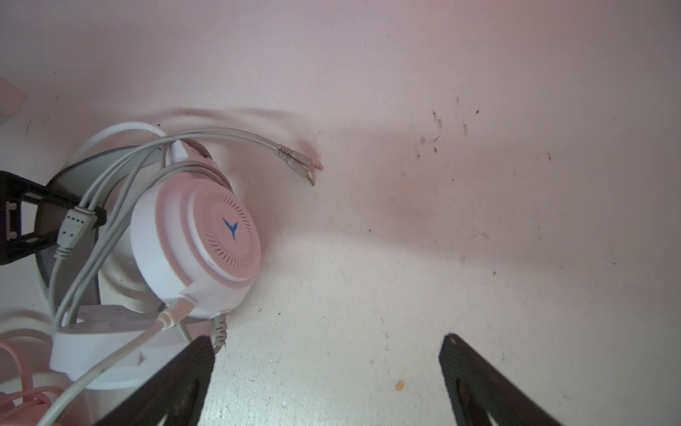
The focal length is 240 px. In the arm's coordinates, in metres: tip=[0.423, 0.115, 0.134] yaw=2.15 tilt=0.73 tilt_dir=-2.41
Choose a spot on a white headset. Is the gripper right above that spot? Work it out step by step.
White headset: at (206, 236)
Going straight down, the gripper lands at: (343, 310)
Gap right in the image ≈ -0.077 m
Gap up in the image ≈ 0.049 m
Image right, in the arm's axes = (cos(yaw), sin(yaw)) = (cos(2.15), sin(2.15)) = (-0.547, 0.837)
Image up, in the arm's axes = (-sin(yaw), cos(yaw)) = (-0.837, -0.547)
Move = gap right × image right + gap up × image up = -0.077 × (-0.547, 0.837) + 0.049 × (-0.837, -0.547) = (0.001, -0.091) m
New position = tip + move = (0.423, 0.115) + (0.001, -0.091) = (0.424, 0.024) m
Distance to move = √(0.001² + (-0.091)²) = 0.091 m
Lined up (within 0.02 m)? 0.091 ≥ 0.02, so no
